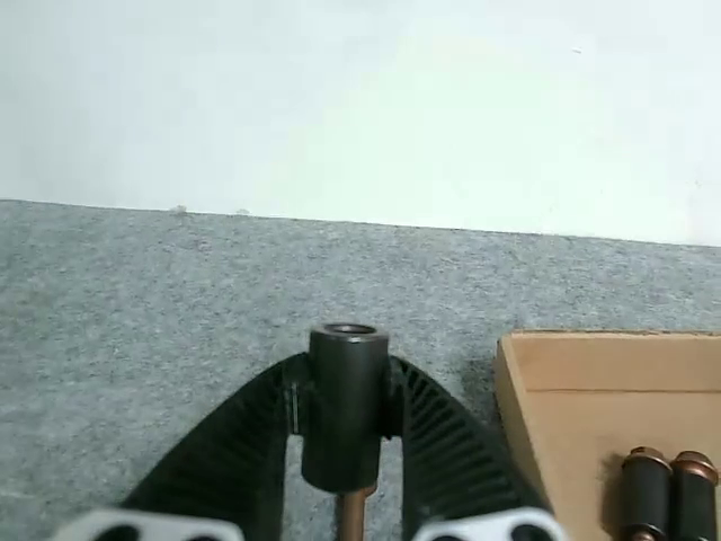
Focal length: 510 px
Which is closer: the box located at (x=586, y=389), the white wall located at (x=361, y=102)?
It looks like the box is nearer.
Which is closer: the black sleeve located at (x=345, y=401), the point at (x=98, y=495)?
It looks like the black sleeve located at (x=345, y=401) is nearer.
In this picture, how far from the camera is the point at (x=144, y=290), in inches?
Roughly 14.5 in from the viewpoint.
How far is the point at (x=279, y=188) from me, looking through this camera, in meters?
It's roughly 0.455 m from the lens.
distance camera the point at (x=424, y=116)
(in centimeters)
Maybe 40.5 cm.
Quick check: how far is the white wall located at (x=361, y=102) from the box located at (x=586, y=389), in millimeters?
Approximately 268 mm.
